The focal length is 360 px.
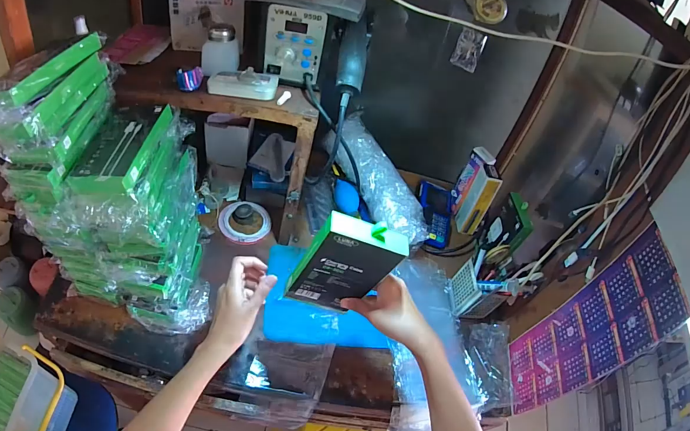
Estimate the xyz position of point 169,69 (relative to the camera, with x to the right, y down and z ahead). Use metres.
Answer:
(-0.263, -0.239, 0.488)

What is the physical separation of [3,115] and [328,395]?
1.963 feet

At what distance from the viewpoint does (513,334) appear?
0.669 meters

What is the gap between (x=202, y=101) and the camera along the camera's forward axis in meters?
0.465

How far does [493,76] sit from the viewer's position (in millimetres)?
733

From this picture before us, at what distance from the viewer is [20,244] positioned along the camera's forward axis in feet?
3.231

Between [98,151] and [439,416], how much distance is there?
1.738 feet

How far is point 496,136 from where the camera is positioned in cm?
79.5

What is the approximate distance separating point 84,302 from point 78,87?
1.254 feet

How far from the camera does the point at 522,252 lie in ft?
3.153

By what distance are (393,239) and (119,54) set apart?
1.737ft

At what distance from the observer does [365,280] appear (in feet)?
1.376

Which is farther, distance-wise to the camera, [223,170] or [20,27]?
[223,170]

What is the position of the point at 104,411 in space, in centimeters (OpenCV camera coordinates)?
(-55.5, 48.2, 63.0)

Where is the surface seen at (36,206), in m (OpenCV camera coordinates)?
(-0.401, -0.020, 0.347)

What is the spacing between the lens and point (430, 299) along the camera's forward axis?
697 mm

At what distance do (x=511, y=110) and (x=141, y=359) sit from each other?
0.896m

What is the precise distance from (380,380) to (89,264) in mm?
519

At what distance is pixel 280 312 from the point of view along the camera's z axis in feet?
1.944
